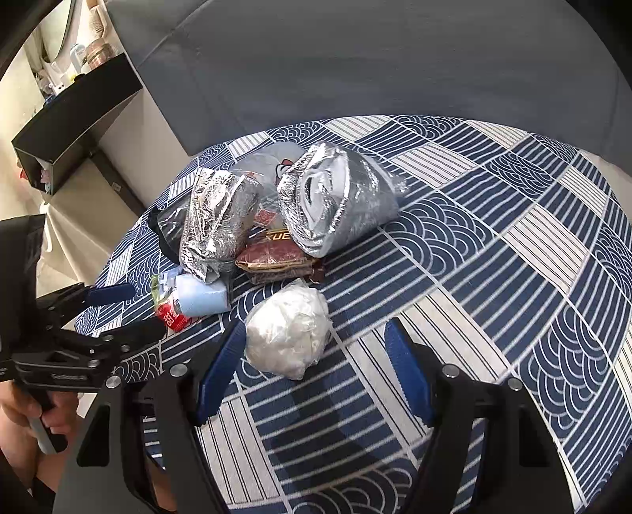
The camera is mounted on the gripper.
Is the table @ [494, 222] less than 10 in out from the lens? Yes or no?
yes
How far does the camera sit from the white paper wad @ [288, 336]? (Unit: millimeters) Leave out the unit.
121
